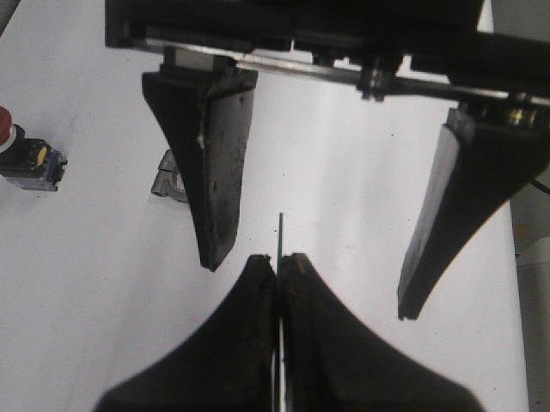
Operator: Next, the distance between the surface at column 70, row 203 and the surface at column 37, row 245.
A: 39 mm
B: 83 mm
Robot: A
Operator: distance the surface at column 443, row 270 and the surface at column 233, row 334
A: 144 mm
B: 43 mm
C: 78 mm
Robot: C
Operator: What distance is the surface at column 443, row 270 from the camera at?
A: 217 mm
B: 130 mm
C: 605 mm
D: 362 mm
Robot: B
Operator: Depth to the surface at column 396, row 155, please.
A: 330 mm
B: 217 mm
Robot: A
